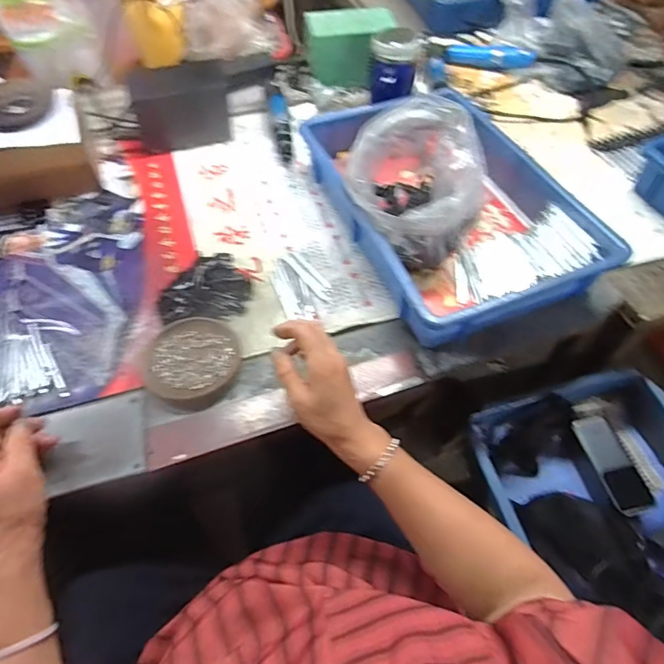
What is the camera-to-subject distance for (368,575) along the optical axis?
45.9 cm

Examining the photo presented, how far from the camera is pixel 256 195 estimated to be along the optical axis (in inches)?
28.87

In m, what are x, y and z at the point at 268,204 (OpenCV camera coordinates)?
(-0.100, -0.201, 0.723)

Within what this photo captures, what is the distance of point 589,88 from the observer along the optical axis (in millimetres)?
884

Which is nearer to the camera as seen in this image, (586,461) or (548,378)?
(586,461)

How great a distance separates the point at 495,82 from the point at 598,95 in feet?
0.634

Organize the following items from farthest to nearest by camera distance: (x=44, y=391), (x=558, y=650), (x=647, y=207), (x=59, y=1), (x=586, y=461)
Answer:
(x=59, y=1) → (x=647, y=207) → (x=586, y=461) → (x=44, y=391) → (x=558, y=650)

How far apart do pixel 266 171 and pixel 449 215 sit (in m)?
0.343

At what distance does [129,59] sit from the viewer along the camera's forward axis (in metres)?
0.892

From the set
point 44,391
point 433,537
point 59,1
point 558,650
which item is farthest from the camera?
point 59,1

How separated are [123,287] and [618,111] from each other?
3.017 ft

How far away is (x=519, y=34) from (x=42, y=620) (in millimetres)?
1169

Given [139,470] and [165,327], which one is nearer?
[139,470]

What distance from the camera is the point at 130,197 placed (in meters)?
0.729

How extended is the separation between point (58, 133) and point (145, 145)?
0.147m

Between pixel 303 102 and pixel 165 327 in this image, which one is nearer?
pixel 165 327

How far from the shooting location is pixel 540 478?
25.56 inches

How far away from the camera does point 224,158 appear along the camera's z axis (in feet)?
2.569

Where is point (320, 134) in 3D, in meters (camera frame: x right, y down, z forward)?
(-0.018, -0.311, 0.721)

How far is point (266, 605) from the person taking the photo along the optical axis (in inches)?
14.39

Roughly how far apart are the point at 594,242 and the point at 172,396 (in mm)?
551

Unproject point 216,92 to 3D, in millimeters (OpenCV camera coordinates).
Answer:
(-189, -394, 754)

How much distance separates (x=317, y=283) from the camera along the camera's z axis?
0.630 m
